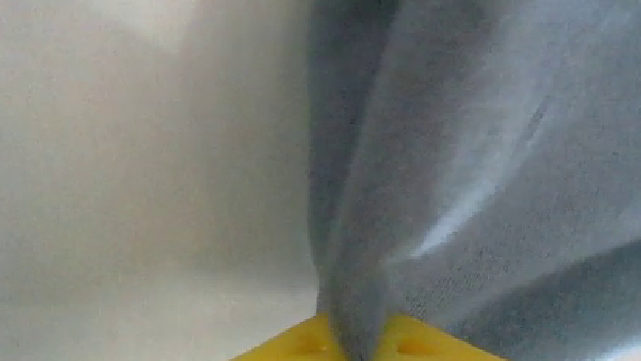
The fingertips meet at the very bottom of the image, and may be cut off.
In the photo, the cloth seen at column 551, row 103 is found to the right of the gripper.
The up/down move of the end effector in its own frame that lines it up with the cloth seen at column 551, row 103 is 2.0 centimetres up.
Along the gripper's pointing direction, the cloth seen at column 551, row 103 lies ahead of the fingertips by 4.7 centimetres.
